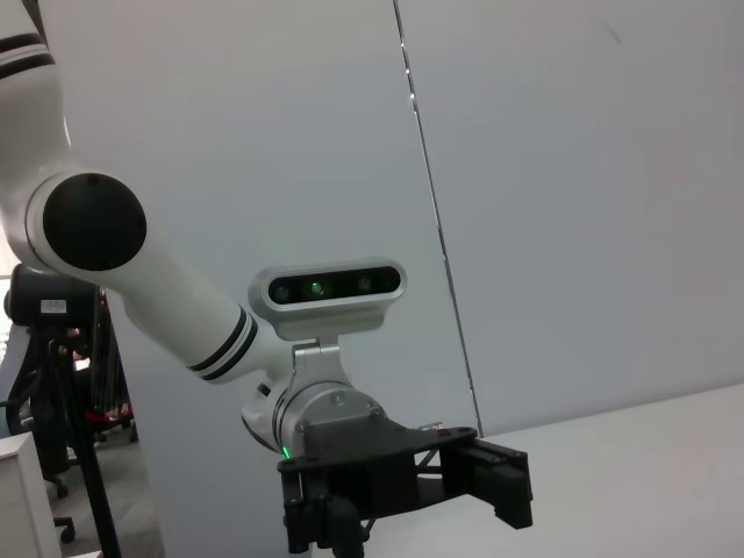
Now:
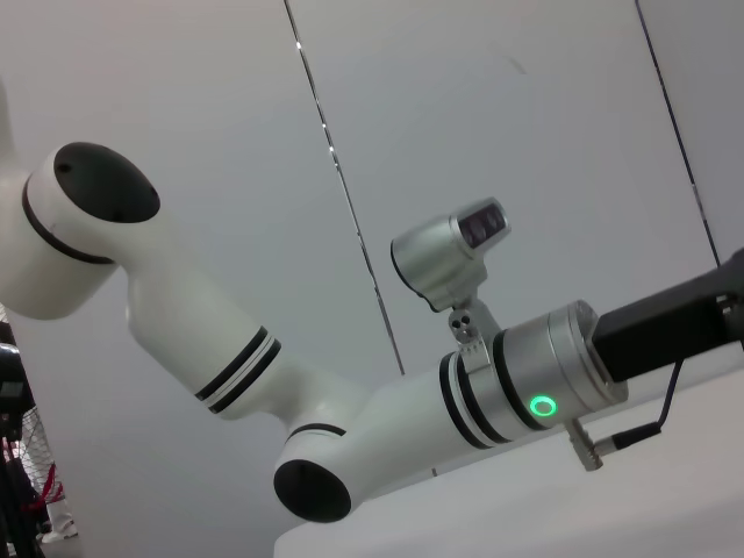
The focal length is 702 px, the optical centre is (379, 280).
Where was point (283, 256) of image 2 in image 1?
[354, 208]
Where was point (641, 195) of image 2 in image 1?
[725, 181]
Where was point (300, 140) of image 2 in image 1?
[382, 94]
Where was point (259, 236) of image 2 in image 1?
[333, 186]
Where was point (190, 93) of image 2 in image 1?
[279, 38]
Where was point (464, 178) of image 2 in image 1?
[543, 146]
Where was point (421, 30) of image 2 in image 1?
out of view
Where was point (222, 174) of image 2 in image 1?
[303, 122]
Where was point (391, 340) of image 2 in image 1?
[451, 301]
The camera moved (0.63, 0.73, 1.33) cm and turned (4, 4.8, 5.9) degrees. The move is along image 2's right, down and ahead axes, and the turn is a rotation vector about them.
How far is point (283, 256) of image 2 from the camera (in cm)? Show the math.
In image 1: (354, 208)
Lens distortion: small
With the camera's turn undone = (354, 208) rotated by (-4, -4.8, -5.9) degrees = (290, 263)
Disparity in x = 290 − 283 = 7 px, too small to triangulate
Depth ≈ 80.9 cm
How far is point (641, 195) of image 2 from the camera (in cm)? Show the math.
In image 1: (725, 181)
Lens distortion: small
With the camera's turn undone = (725, 181) rotated by (-4, -4.8, -5.9) degrees = (643, 203)
Disparity in y = 203 − 195 = 8 px, too small to triangulate
Depth ≈ 85.4 cm
